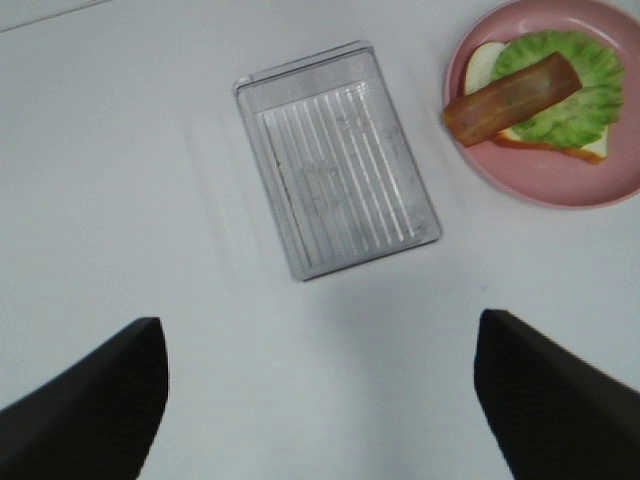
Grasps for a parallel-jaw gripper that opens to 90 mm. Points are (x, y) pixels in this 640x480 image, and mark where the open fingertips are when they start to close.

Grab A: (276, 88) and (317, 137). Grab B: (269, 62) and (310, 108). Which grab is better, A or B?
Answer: B

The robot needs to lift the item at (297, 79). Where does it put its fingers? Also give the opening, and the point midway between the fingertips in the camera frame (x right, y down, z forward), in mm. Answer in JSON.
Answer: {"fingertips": [[297, 59], [319, 99]], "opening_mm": 47, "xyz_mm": [-9, -132, 470]}

